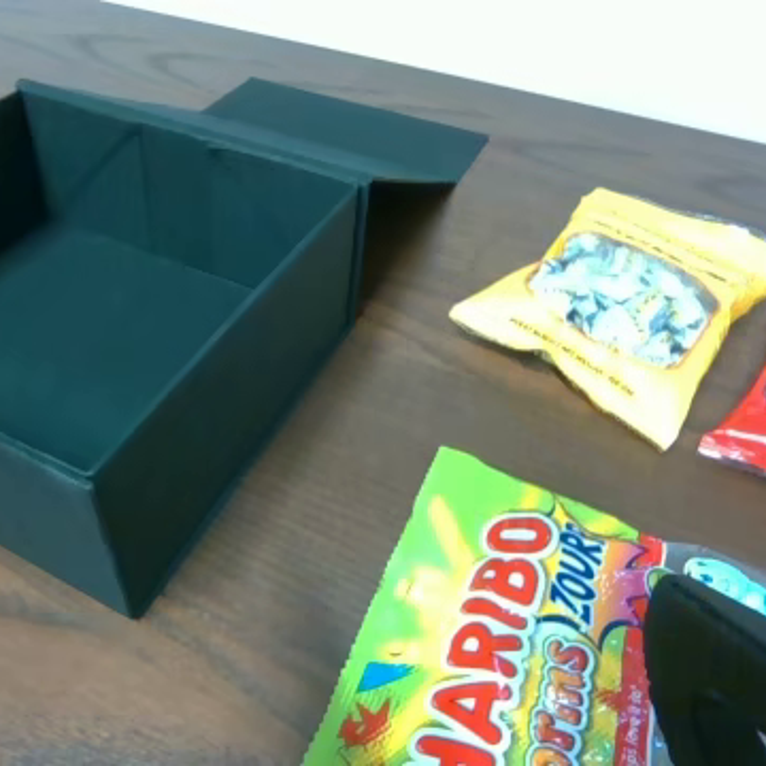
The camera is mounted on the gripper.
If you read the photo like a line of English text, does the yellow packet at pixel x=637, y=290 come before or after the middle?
after
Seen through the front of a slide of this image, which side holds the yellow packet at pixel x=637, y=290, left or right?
right
